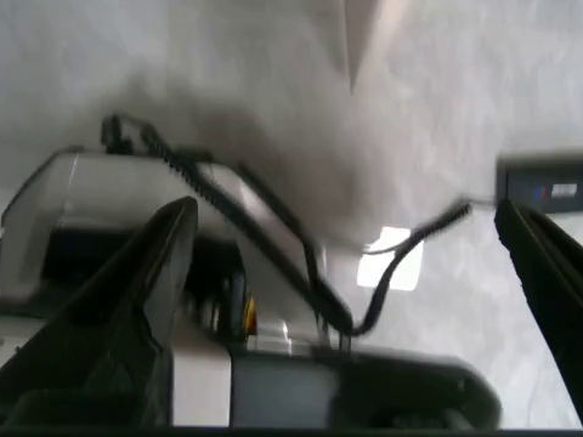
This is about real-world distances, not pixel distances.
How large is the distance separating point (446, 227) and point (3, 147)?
855 millimetres

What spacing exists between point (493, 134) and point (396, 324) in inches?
15.81

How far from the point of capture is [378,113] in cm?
68.6

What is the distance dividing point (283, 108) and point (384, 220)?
27.4 cm

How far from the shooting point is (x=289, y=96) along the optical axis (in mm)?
700

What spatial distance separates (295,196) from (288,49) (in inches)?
10.12

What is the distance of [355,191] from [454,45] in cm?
29.8

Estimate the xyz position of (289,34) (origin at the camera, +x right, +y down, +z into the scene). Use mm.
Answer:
(-2, -313, 677)

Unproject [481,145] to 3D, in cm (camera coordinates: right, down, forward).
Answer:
(33.6, -13.0, 67.8)

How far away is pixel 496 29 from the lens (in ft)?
2.076

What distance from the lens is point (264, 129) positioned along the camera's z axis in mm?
721

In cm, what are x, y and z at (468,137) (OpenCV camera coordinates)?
(31.1, -14.2, 67.7)

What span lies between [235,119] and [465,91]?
0.406 meters

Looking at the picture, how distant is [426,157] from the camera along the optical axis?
69.4 cm

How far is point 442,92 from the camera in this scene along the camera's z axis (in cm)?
66.5

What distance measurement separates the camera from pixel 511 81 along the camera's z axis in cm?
64.9

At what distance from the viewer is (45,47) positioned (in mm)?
741

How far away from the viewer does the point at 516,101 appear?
0.654 metres
